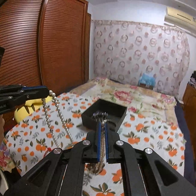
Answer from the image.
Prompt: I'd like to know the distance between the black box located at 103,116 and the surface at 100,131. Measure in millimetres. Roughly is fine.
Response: 280 mm

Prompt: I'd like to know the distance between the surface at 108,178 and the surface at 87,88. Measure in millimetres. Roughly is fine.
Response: 1114 mm

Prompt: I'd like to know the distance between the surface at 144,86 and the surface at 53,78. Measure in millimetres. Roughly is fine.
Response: 1668 mm

